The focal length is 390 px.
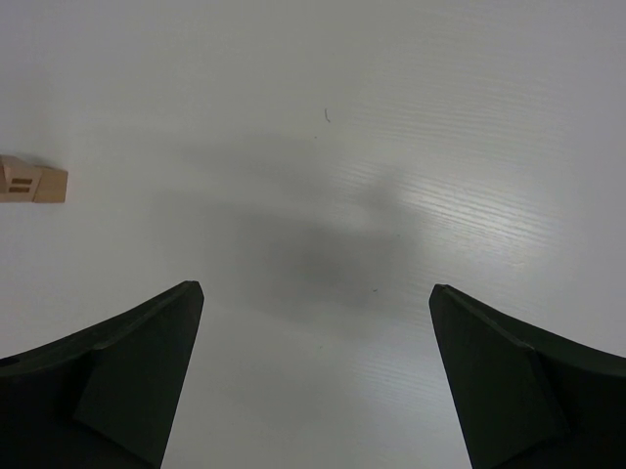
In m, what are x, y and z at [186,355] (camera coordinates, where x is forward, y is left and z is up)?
(0.134, 0.047, -0.041)

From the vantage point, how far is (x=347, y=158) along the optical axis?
30.7 cm

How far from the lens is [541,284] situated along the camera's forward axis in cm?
29.3

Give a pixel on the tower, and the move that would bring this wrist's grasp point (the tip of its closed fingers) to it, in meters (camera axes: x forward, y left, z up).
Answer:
(29, 182), offset (0.168, 0.239, 0.069)

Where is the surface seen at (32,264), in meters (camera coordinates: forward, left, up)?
(0.363, 0.274, -0.024)

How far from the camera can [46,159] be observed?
350 mm

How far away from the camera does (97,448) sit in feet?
0.267

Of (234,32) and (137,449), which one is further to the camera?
(234,32)

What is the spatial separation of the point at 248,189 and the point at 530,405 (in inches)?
10.82

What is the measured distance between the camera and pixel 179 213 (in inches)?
13.17

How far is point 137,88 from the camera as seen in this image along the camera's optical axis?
330mm

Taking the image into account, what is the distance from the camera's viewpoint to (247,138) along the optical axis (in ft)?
1.045

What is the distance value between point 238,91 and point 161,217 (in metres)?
0.127

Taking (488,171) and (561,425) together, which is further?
(488,171)

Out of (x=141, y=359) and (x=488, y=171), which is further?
(x=488, y=171)

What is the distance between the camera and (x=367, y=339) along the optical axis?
318 mm

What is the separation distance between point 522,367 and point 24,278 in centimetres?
43.3

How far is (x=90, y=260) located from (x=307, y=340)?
0.214m
